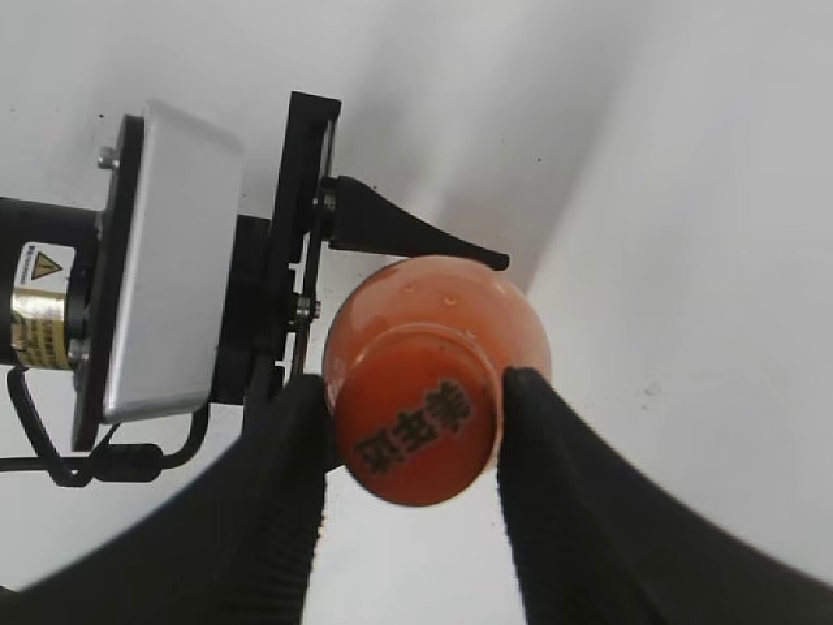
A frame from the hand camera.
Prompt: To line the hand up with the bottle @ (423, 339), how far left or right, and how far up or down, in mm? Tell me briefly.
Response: Adjust 2mm right and 17mm up.

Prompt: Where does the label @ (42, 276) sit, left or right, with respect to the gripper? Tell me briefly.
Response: That's left.

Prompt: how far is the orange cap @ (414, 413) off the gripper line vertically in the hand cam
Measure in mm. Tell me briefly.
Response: That's 6mm up, gripper frame.

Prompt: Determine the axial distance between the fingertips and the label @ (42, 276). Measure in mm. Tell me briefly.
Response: The label @ (42, 276): 92mm.

